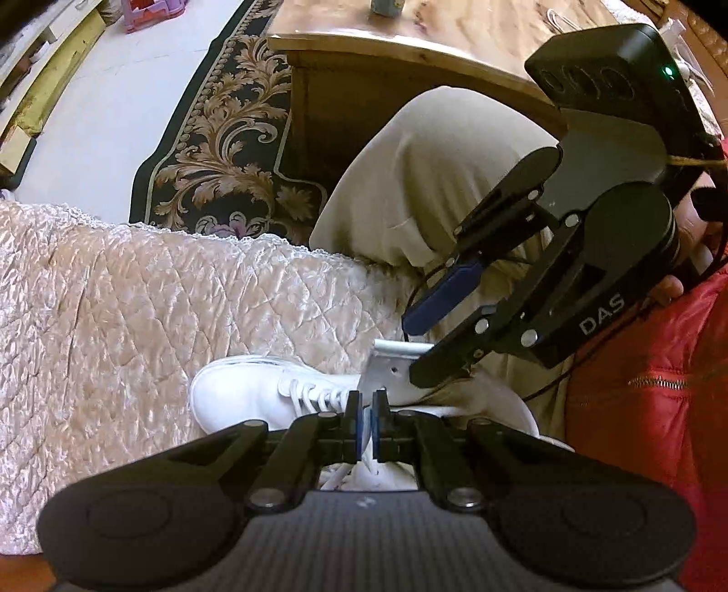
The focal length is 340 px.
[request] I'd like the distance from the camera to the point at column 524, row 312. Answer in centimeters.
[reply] ~12.4 centimeters.
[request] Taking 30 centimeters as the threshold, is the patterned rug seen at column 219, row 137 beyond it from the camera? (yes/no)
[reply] Yes.
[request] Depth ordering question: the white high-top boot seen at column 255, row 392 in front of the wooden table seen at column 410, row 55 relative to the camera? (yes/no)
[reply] Yes.
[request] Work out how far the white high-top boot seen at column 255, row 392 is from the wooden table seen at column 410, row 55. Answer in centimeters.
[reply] ~45.6 centimeters.
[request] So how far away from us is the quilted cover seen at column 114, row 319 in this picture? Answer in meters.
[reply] ~0.325 meters.
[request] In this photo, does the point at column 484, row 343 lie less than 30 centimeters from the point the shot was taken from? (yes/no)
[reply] Yes.
